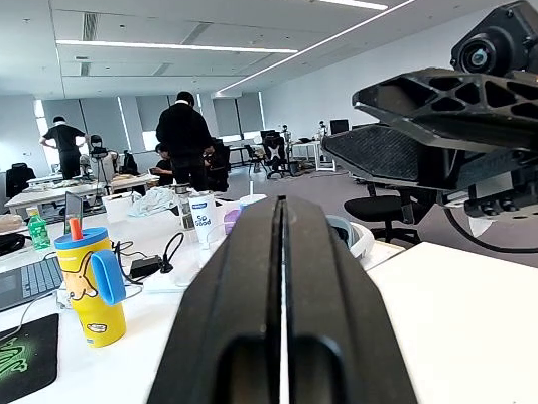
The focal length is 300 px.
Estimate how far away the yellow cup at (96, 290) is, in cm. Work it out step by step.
Physical size ≈ 20.4 cm
Edges: (82, 239), (111, 343)
Size in the image = √((111 − 82)² + (343 − 239)²) = 108 px
Distance from the camera = focal length × physical size ÷ size in the image = 300 × 20.4 ÷ 108 = 56.7 cm
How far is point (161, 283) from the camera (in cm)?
72.4
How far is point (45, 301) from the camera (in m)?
0.767
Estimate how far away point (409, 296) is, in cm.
57.6
